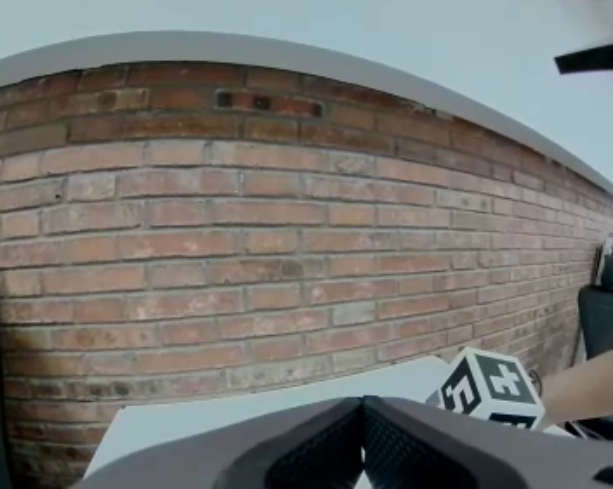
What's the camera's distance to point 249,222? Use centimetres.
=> ~55 cm
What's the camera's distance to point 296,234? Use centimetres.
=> ~57 cm
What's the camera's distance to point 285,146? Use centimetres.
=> ~56 cm
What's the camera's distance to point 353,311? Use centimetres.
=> ~60 cm
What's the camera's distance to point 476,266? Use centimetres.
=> ~69 cm
